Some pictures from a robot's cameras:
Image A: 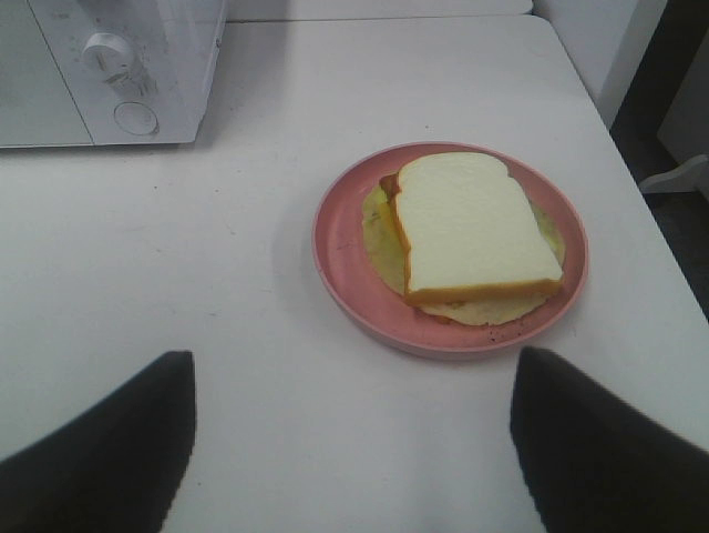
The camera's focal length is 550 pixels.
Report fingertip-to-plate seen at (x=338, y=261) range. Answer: 32.2 cm.
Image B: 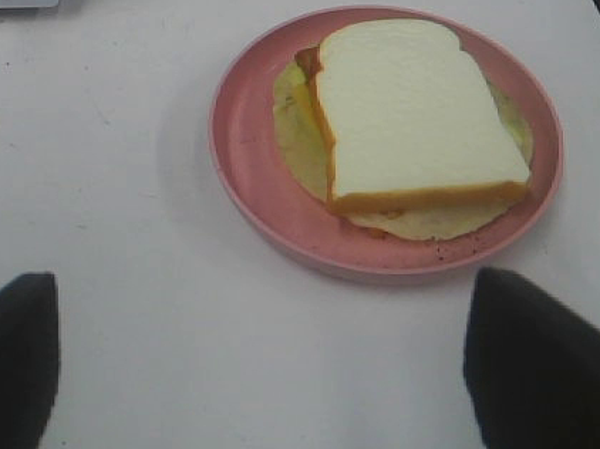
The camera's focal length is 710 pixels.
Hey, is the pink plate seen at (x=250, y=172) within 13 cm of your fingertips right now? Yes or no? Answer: no
